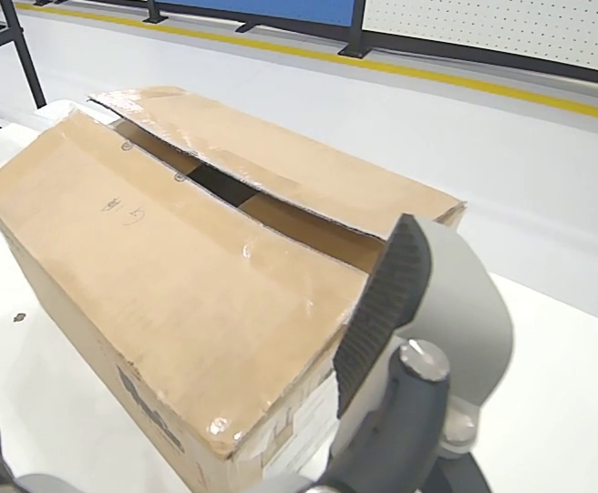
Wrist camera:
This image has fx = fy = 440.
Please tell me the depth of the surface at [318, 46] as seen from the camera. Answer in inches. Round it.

Roughly 100 in

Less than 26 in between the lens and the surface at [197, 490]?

Yes

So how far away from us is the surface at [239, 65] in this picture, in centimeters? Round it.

Roughly 234 cm

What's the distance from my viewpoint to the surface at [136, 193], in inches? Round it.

Roughly 12 in

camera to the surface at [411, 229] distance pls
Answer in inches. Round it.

Roughly 4 in

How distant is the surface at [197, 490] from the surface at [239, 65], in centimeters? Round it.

Roughly 232 cm

